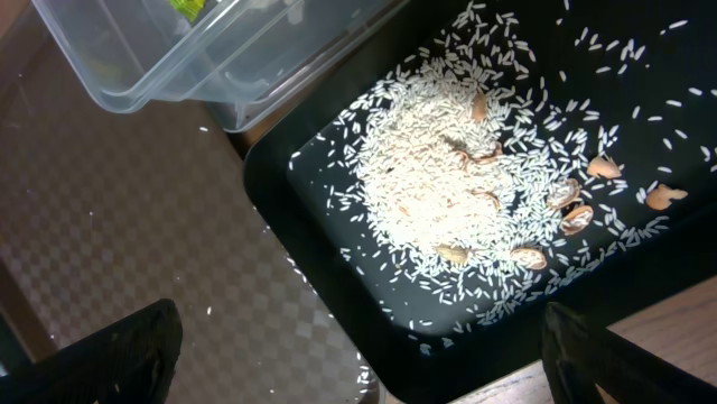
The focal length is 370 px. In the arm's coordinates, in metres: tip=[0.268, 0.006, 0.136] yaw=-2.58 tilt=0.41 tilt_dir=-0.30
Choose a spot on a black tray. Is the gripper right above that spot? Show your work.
Black tray: pixel (643, 275)
Going straight down, the gripper lands at: (417, 228)
Error right in the image ≈ 0.119 m
Error up in the image ≈ -0.014 m
Image right, in the arm's axes = (cos(yaw), sin(yaw)) = (cos(-2.58), sin(-2.58)) = (-0.846, -0.533)
Image up, in the arm's axes = (-sin(yaw), cos(yaw)) = (0.533, -0.846)
Move = error right × image right + error up × image up = 0.119 × (-0.846, -0.533) + (-0.014) × (0.533, -0.846) = (-0.108, -0.052) m
Goal = tip + move = (0.268, 0.006) + (-0.108, -0.052) = (0.160, -0.046) m
Distance to move = √((-0.108)² + (-0.052)²) = 0.120 m
Lined up (within 0.02 m)? 0.120 ≥ 0.02, so no
